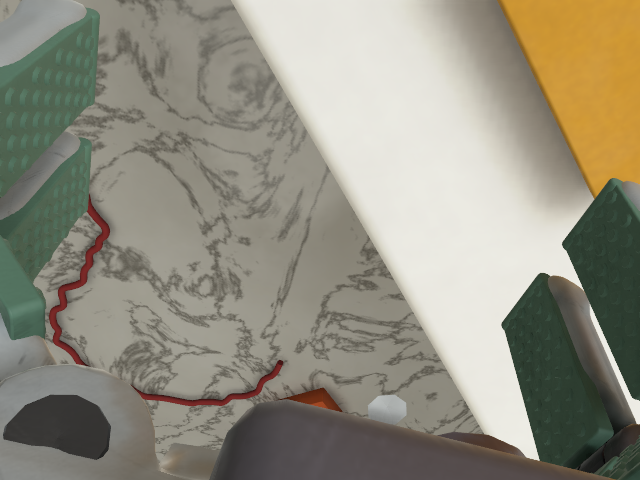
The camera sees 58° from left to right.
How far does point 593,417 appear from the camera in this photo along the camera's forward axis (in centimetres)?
11.3

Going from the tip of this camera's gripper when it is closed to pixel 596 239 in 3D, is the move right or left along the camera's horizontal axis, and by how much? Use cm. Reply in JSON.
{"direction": "right", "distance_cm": 5.8}

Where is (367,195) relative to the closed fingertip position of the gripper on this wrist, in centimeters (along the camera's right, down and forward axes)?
(2.9, -1.9, 25.1)

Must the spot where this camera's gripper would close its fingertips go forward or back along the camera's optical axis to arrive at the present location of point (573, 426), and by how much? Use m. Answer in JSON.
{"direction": "back", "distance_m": 0.017}

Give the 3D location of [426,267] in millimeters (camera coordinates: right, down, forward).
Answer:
(78, 20, 422)

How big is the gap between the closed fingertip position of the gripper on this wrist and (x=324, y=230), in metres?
1.178

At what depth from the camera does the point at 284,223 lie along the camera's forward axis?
4.294 ft

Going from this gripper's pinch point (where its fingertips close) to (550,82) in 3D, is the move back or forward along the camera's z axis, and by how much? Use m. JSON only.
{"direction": "forward", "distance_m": 0.154}

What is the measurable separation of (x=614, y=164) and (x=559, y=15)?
9.2cm

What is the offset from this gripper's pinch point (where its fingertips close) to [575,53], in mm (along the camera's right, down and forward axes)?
(121, -79, 144)

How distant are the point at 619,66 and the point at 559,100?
30mm

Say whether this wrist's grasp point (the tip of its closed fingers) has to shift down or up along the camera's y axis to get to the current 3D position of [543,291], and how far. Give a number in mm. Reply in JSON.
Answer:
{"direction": "down", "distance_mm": 24}

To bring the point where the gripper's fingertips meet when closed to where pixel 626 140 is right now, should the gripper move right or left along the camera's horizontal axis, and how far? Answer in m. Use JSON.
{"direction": "right", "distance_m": 0.159}

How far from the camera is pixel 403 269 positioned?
16.73 inches

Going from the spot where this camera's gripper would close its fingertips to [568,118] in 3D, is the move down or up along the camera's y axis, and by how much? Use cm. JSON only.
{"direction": "up", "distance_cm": 5.2}

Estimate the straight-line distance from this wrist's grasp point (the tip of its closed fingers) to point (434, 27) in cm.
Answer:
21.7

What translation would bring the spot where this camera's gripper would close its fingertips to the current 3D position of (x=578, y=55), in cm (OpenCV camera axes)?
(12.2, -7.9, 14.5)

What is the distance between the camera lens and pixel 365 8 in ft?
1.025

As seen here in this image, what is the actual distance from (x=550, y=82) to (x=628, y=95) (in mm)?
40

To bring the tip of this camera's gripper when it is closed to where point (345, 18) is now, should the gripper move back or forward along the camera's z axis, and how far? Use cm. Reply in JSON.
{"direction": "forward", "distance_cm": 18.1}
